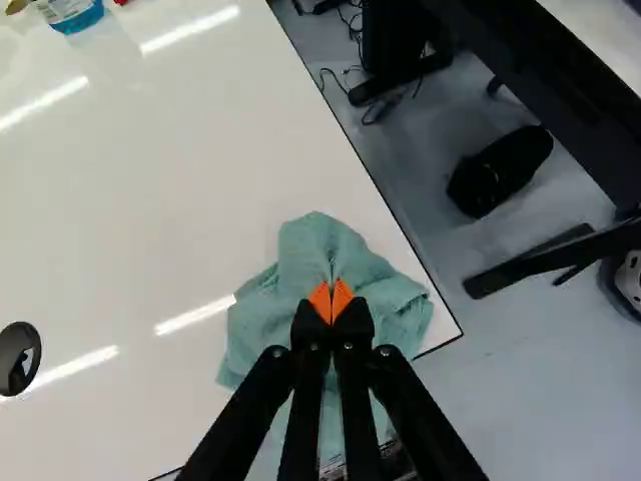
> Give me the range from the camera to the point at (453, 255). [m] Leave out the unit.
1.027
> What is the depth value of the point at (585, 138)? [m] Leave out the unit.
0.374
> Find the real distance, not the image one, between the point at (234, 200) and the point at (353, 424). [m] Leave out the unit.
0.275
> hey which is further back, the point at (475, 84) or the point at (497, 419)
point at (475, 84)
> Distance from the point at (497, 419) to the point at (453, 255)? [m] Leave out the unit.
0.628
